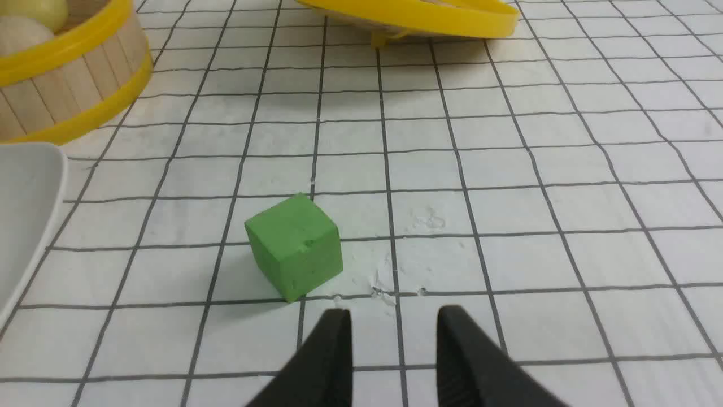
Prompt: How far is point x=634, y=389 from me, looking through this camera (inches)?
Response: 9.0 inches

Prompt: Could you estimate how much farther point x=351, y=95 is from the camera than point x=311, y=301 (inches)?
Response: 5.5 inches

Prompt: Could you work out the distance between point x=536, y=125 and point x=491, y=199 (inches)?
Response: 3.5 inches

Prompt: Work out how far point x=536, y=125 is from the camera's viewpoint. Measure in inches.
Response: 14.6 inches

